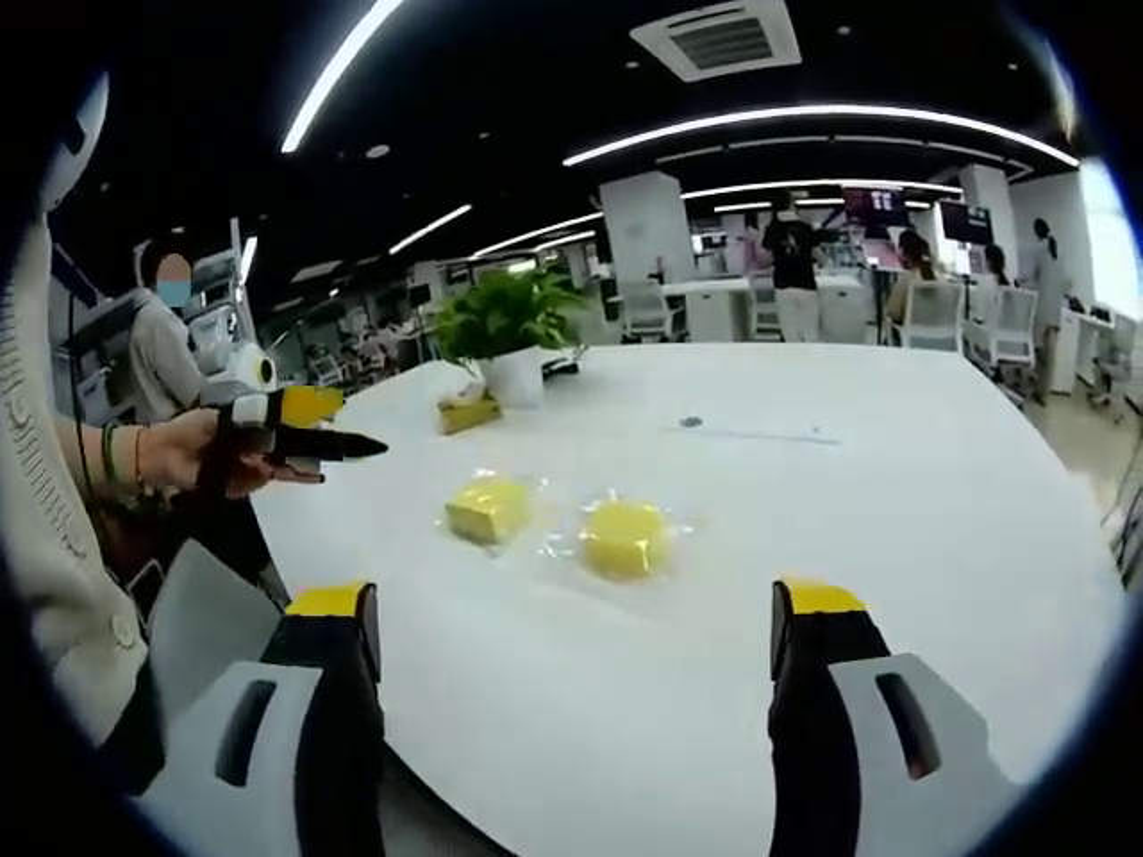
Pulled directly away from the camera, would the yellow block located at 625,534 lead the way ahead of the potted plant?
a) no
b) yes
a

In a depth image where larger numbers mean farther from the camera, which would have the larger value, the yellow block located at 625,534 or the potted plant?
a) the yellow block
b) the potted plant
b

If the image were displayed upside down on a monitor, which of the potted plant or the yellow block located at 625,534 would a viewer see further down the screen?
a) the potted plant
b) the yellow block
a

